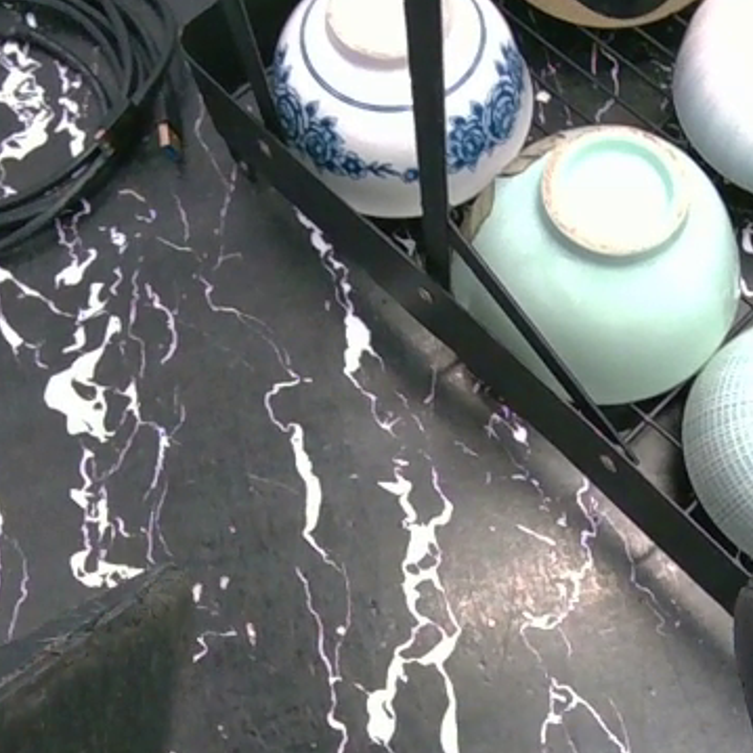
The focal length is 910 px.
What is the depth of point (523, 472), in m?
0.388
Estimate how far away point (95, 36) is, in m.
0.446
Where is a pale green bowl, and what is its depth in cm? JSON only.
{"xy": [600, 229], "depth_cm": 32.1}
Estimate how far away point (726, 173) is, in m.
0.391
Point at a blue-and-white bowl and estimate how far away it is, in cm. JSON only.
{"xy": [340, 82], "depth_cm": 35.7}
